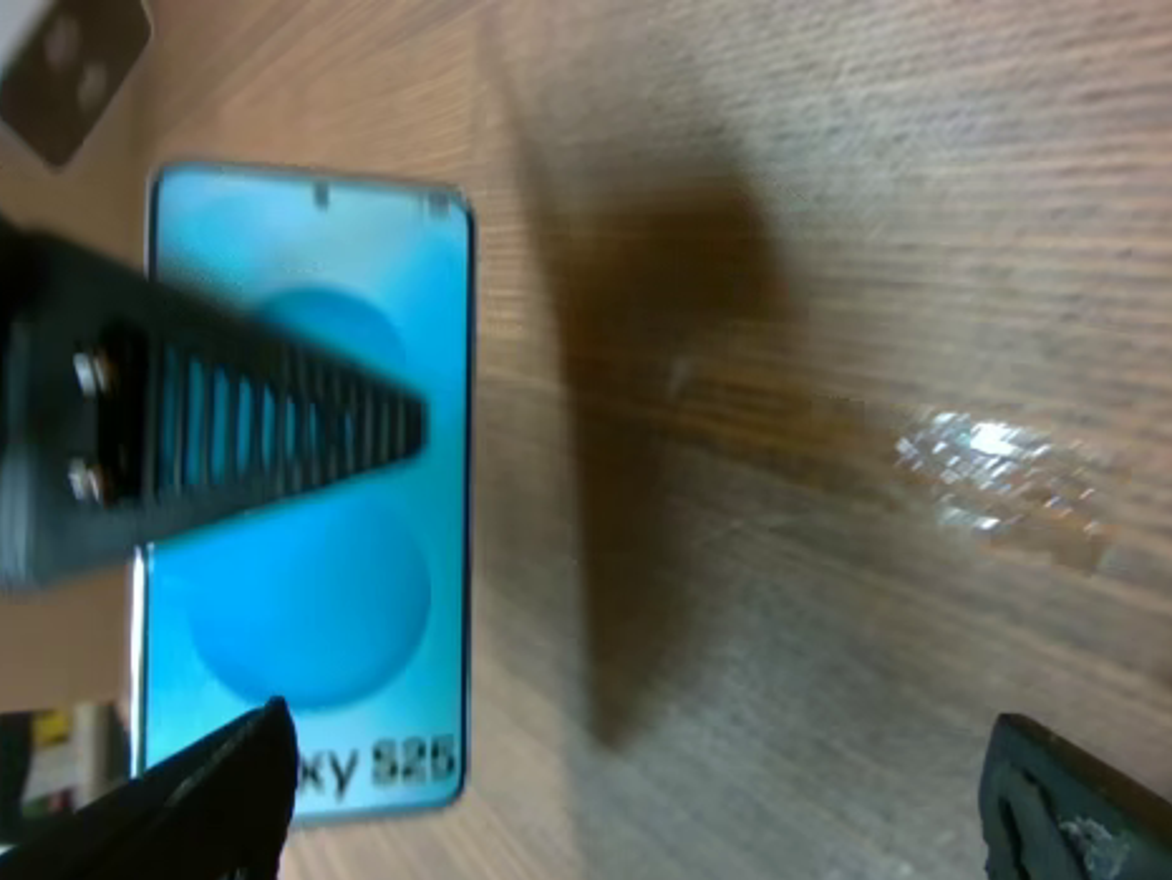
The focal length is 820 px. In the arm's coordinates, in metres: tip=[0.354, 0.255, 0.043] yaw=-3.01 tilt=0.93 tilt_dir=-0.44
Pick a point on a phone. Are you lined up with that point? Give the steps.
Phone: at (298, 603)
Spot straight below the gripper: (901, 672)
Gap right in the picture ≈ -0.103 m
Gap up in the picture ≈ 0.004 m
Picture right, in the arm's axes = (cos(yaw), sin(yaw)) = (cos(-3.01), sin(-3.01)) = (-0.991, -0.131)
Picture up, in the arm's axes = (-sin(yaw), cos(yaw)) = (0.131, -0.991)
Move = gap right × picture right + gap up × picture up = -0.103 × (-0.991, -0.131) + 0.004 × (0.131, -0.991) = (0.103, 0.010) m
Target = tip + move = (0.354, 0.255) + (0.103, 0.010) = (0.457, 0.265) m
Length of the move = √(0.103² + 0.010²) = 0.103 m
Lined up (within 0.02 m)? 0.103 ≥ 0.02, so no
